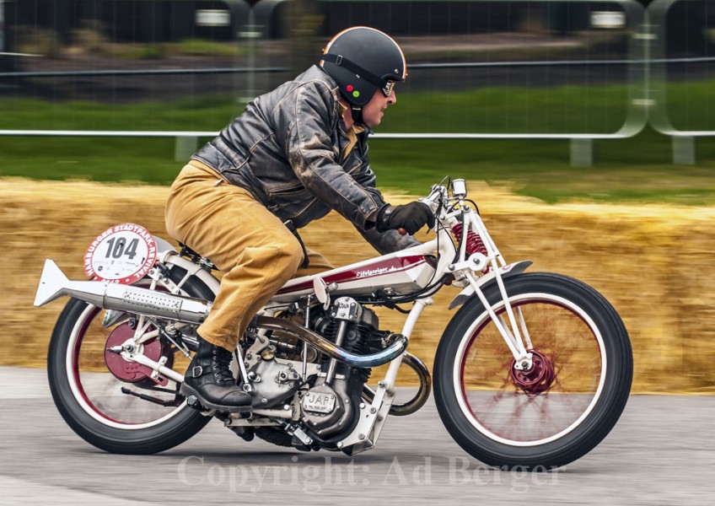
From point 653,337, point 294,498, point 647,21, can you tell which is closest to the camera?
point 294,498

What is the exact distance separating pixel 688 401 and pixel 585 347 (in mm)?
2900

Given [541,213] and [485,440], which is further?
[541,213]

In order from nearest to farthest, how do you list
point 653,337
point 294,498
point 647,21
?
point 294,498 < point 653,337 < point 647,21

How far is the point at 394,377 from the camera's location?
963 cm

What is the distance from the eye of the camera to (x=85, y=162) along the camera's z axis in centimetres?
1763

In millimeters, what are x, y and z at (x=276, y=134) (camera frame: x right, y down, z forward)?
(-324, -477, 9602)

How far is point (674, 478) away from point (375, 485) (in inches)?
47.1

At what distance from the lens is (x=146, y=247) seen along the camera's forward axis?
10020mm

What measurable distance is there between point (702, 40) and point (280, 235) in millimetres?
8069

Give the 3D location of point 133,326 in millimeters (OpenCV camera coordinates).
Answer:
(-957, 315, 10188)

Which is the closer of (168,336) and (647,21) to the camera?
(168,336)

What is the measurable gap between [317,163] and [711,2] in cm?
770

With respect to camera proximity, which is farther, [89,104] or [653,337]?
[89,104]

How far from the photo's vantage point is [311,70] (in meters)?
9.72

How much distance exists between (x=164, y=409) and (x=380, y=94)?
5.51 ft

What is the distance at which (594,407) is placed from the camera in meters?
9.23

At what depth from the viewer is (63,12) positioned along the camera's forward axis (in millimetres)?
16971

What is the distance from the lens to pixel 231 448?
10383 millimetres

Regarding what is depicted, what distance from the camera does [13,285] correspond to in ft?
43.8

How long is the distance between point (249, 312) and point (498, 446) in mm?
1121

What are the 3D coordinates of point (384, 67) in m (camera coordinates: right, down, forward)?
(0.11, -0.75, 9.60)

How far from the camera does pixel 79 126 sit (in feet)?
54.3
